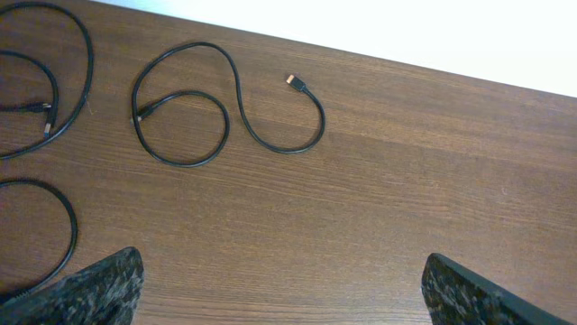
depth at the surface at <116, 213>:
364 millimetres.
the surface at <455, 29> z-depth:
421 millimetres.
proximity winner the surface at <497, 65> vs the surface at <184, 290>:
The surface at <184, 290>.
